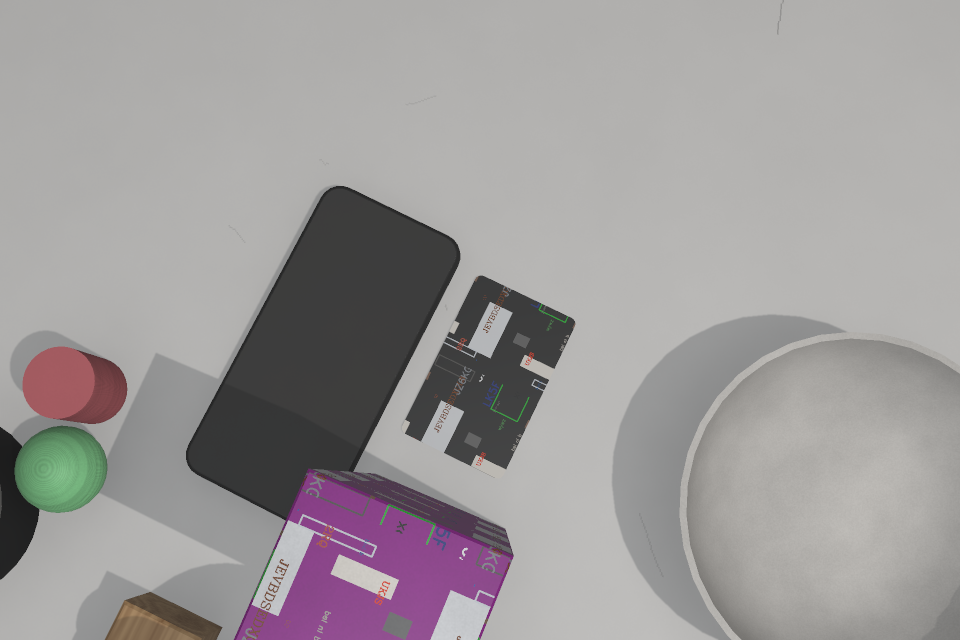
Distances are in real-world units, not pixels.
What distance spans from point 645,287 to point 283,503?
0.664ft

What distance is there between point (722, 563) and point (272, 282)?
25.2cm

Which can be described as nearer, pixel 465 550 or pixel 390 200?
pixel 465 550

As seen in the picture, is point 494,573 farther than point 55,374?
No

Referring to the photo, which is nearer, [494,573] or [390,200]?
[494,573]

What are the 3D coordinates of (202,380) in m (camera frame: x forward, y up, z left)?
(0.509, -0.029, 0.135)

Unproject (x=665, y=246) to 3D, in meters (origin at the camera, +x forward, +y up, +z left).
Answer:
(0.517, 0.036, -0.092)

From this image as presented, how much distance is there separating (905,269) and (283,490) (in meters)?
0.32

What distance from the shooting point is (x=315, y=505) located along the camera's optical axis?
0.31 m

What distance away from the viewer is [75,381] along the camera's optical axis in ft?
1.53

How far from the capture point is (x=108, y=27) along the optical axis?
537mm

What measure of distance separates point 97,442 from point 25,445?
1.21 inches

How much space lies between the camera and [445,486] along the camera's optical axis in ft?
1.64

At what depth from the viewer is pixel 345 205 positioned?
51.3cm

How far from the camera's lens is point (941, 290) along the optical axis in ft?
1.68

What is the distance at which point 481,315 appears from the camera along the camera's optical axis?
1.678 ft

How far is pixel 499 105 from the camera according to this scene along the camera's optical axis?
529 mm
